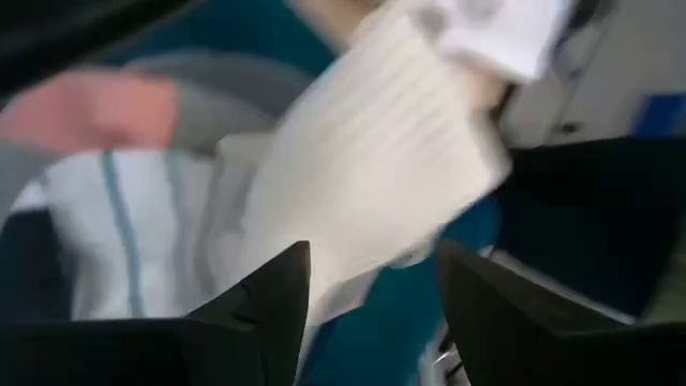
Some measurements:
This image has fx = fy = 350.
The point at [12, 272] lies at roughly 122 millimeters from the camera.
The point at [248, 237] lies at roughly 148 millimeters from the camera.
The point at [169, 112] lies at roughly 136 millimeters from the camera.
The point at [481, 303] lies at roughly 77 millimeters from the camera.
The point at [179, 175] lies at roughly 133 millimeters from the camera.
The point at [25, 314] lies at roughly 128 millimeters from the camera.
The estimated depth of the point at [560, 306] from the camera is 65 millimeters.
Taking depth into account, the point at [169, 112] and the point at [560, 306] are 141 millimeters apart.
